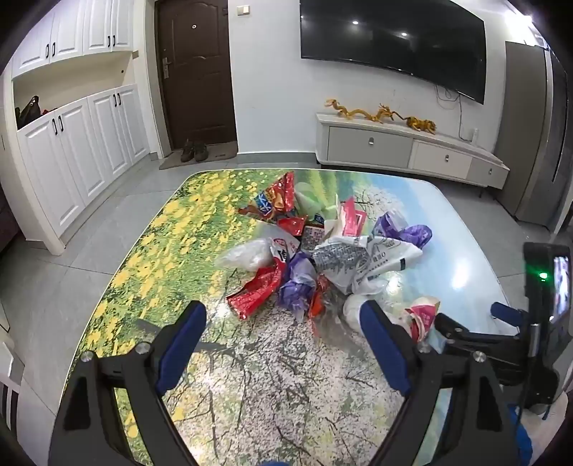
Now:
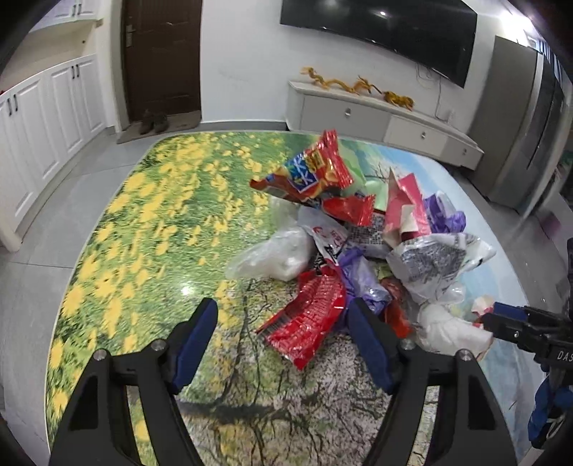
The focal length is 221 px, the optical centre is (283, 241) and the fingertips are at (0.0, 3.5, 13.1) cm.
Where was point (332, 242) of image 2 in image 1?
[290, 249]
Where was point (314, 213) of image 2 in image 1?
[278, 229]
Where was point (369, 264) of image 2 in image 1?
[308, 263]
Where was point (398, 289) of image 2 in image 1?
[326, 280]
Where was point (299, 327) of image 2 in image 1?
[249, 296]
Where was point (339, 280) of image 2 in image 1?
[281, 271]
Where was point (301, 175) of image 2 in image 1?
[263, 205]
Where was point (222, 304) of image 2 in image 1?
[213, 283]
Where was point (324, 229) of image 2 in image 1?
[286, 240]
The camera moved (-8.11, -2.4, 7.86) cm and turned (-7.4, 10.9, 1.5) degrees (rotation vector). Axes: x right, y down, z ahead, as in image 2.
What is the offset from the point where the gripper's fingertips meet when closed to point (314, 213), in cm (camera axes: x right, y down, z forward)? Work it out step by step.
In image 1: (278, 229)
Lens distortion: small
Without the rotation = (278, 229) rotated by (7.4, -10.9, -1.5) degrees = (234, 200)
Shift in x = 234 − 314 = -80 px
Pixels from centre = 234 − 283 = -49 px
Depth = (focal length × move right − pixels from centre × move ahead) ÷ shift = (221 × (-8.11) − (-49) × 7.86) ÷ (-80) = (-1792.31 − (-385.14)) ÷ (-80) = -1407.17 ÷ (-80) = 17.6 cm
Right of the camera = (x − centre x) × depth ÷ focal length = (314 − 283) × 17.6 ÷ 221 = 2.5 cm
Down from the camera = (y − centre y) × depth ÷ focal length = (213 − 241) × 17.6 ÷ 221 = -2.2 cm
From the fingertips = (right, down, depth) − fingertips = (2.5, -2.2, 17.6) − (0.0, 3.5, 13.1) = (2.5, -5.7, 4.5) cm
Between the fingers? no
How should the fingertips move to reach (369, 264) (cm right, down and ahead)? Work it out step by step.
In image 1: (308, 263)
Lens distortion: small
Without the rotation = (308, 263) rotated by (7.4, -10.9, -1.5) degrees = (266, 234)
Shift in x = 266 − 369 = -103 px
Pixels from centre = 266 − 283 = -17 px
Depth = (focal length × move right − pixels from centre × move ahead) ÷ shift = (221 × (-8.11) − (-17) × 7.86) ÷ (-103) = (-1792.31 − (-133.62)) ÷ (-103) = -1658.69 ÷ (-103) = 16.1 cm
Right of the camera ≈ 6.6 cm
Down from the camera ≈ 1.8 cm
From the fingertips = (right, down, depth) − fingertips = (6.6, 1.8, 16.1) − (0.0, 3.5, 13.1) = (6.6, -1.7, 3.0) cm
Between the fingers? no
